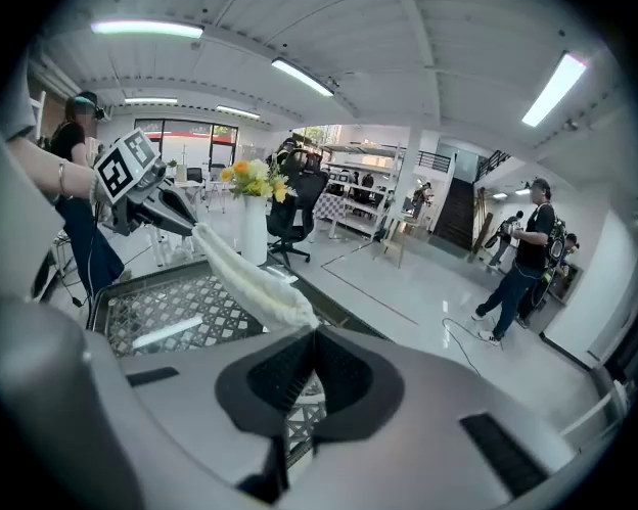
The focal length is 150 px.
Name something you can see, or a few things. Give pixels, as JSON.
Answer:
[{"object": "gathered cloth", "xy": [248, 279]}]

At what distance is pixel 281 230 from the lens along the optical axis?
1.410 meters

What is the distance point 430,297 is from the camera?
5.589 feet

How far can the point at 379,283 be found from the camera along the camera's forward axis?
1.810m

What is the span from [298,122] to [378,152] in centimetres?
278.4

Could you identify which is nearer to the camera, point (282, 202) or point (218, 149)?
point (282, 202)

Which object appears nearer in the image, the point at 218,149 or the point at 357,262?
the point at 357,262

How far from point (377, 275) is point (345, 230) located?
1684 millimetres

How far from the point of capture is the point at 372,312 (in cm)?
136.7

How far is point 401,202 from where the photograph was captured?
9.663 ft

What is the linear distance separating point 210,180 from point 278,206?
4718mm

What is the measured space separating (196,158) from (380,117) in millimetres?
5447

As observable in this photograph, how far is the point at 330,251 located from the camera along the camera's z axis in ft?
7.671

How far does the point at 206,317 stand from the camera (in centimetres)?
31.3

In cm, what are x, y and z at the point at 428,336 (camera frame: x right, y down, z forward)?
(101.3, 76.1, 115.6)

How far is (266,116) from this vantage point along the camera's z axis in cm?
347.3

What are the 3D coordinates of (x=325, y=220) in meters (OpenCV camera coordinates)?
(0.170, -0.889, 3.866)

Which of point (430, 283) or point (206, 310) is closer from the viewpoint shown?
point (206, 310)
